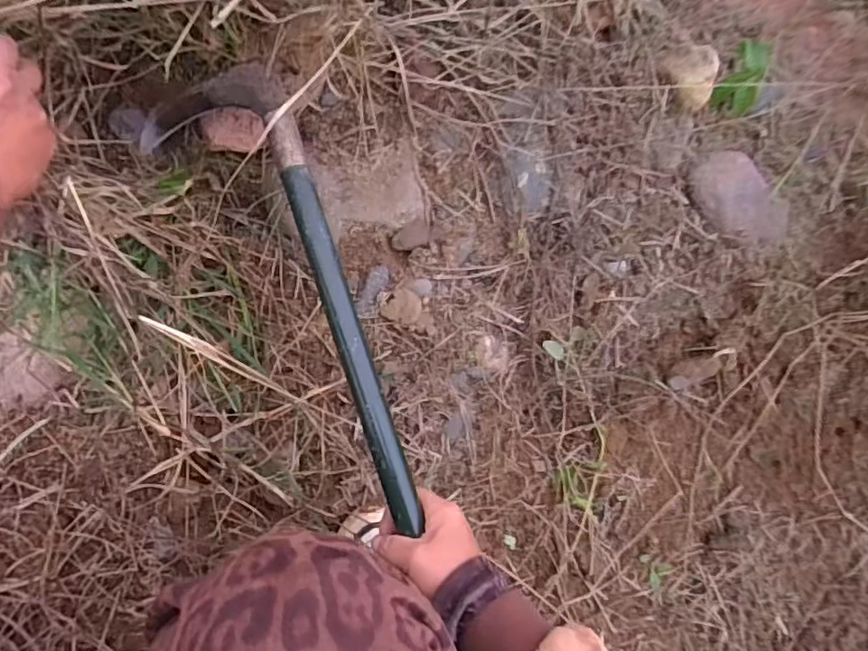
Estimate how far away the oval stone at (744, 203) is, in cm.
64.2
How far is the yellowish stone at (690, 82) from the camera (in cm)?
62.2
